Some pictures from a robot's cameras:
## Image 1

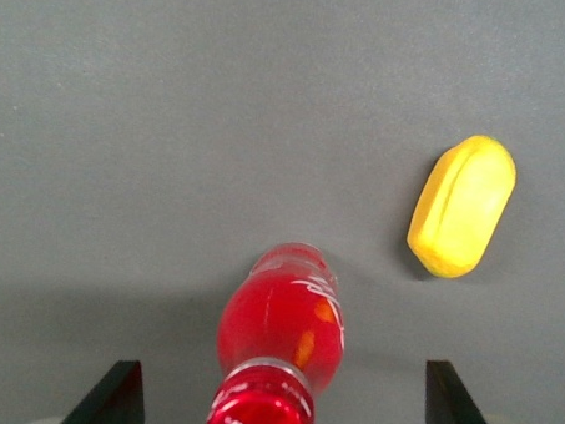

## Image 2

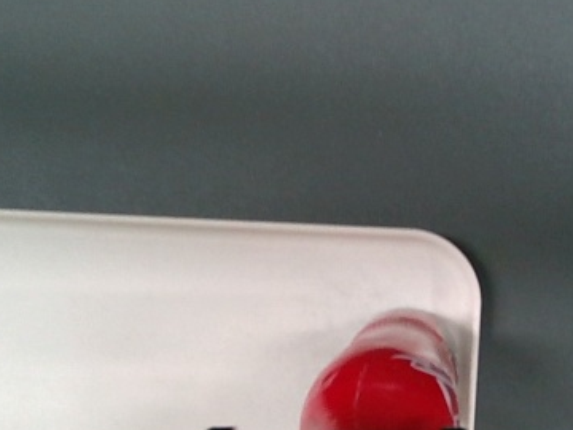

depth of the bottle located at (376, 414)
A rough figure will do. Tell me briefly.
The depth of the bottle located at (376, 414) is 16 cm.

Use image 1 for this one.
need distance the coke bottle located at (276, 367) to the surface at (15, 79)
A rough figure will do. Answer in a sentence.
A straight line from the coke bottle located at (276, 367) to the surface at (15, 79) would be 27 cm long.

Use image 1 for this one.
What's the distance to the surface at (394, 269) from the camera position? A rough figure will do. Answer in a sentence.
The photo places the surface at (394, 269) at a depth of 30 cm.

